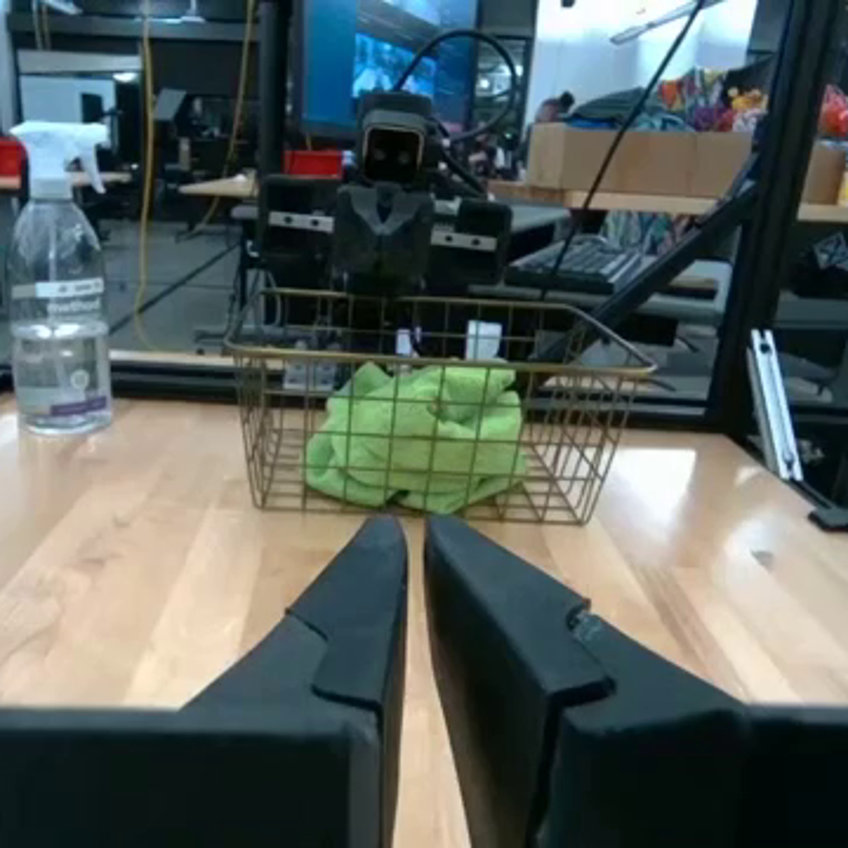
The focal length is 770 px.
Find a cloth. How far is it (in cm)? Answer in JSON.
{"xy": [418, 439], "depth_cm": 52.1}
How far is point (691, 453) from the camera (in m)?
0.718
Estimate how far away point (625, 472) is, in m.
0.664
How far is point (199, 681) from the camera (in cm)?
37.3
